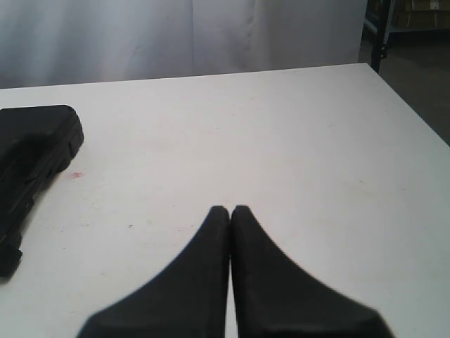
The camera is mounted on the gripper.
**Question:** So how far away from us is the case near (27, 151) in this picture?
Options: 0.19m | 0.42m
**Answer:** 0.42m

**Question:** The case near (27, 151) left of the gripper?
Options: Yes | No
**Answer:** Yes

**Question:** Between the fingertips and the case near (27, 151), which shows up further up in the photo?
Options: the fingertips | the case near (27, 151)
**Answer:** the case near (27, 151)

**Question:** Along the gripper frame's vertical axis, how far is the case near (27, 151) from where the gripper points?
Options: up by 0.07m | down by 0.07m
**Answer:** down by 0.07m

